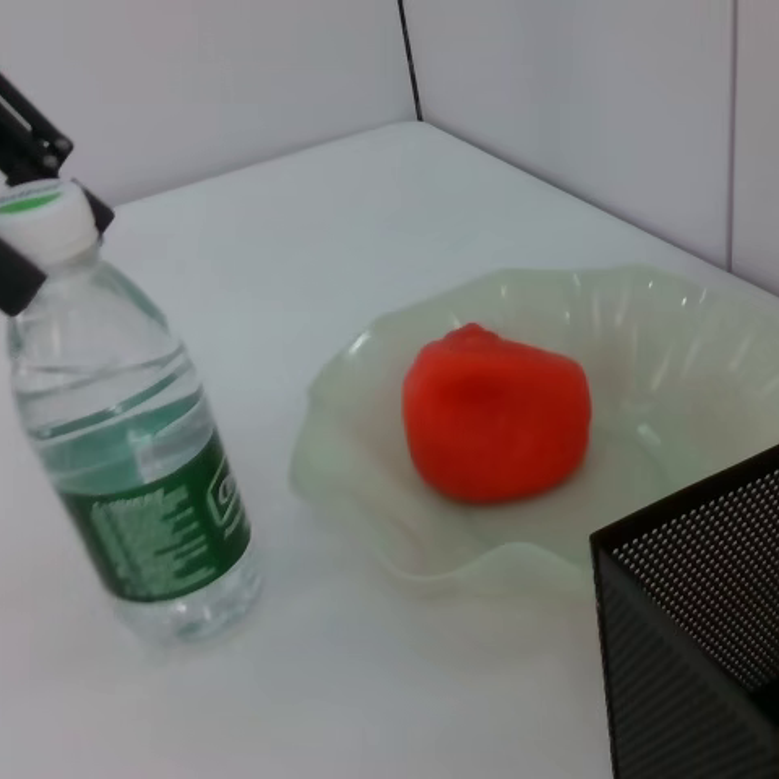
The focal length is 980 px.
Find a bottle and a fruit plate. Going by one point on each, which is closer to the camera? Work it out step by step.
Bottle: pixel (116, 417), depth ≈ 33.1 cm
Fruit plate: pixel (700, 380), depth ≈ 46.2 cm
Comparison: 33.1 < 46.2
Closer: bottle
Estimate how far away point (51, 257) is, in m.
0.308
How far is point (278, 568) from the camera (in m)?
0.421
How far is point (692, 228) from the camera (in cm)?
60.9
